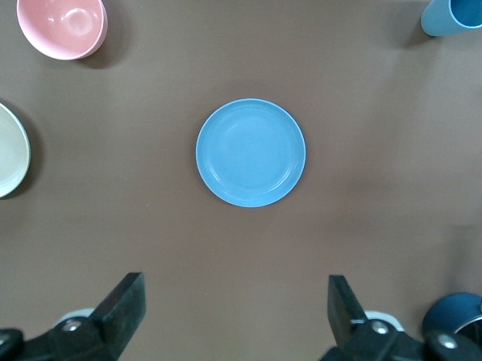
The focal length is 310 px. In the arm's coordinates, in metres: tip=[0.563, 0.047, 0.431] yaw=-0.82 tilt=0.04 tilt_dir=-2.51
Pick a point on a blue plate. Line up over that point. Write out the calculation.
Blue plate: pixel (251, 152)
Spot straight below the gripper: (253, 164)
Error right in the image ≈ -0.003 m
Error up in the image ≈ 0.023 m
Image right, in the arm's axes = (cos(yaw), sin(yaw)) = (cos(-0.82), sin(-0.82)) = (0.682, -0.731)
Image up, in the arm's axes = (-sin(yaw), cos(yaw)) = (0.731, 0.682)
Move = error right × image right + error up × image up = -0.003 × (0.682, -0.731) + 0.023 × (0.731, 0.682) = (0.015, 0.018) m
Target = tip + move = (0.563, 0.047) + (0.015, 0.018) = (0.578, 0.065) m
Distance to move = √(0.015² + 0.018²) = 0.023 m
Lined up before the move (within 0.02 m)? 0.023 ≥ 0.02, so no
